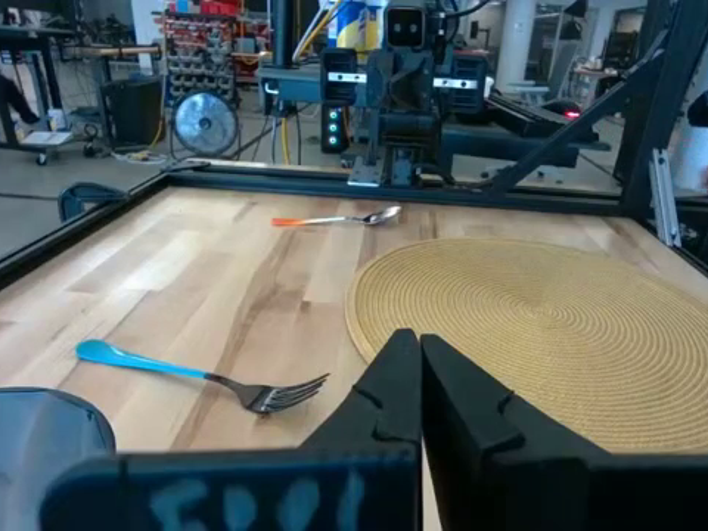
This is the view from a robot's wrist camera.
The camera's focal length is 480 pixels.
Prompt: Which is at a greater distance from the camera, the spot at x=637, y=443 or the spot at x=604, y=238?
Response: The spot at x=604, y=238.

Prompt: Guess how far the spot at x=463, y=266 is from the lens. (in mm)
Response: About 400 mm.

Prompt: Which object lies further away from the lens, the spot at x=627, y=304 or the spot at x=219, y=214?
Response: The spot at x=219, y=214.

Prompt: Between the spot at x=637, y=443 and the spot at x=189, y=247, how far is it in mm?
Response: About 365 mm.

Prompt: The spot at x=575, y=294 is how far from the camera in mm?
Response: About 364 mm.

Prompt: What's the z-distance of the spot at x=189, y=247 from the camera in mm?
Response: About 427 mm.

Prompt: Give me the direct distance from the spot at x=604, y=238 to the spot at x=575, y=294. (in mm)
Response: About 122 mm.

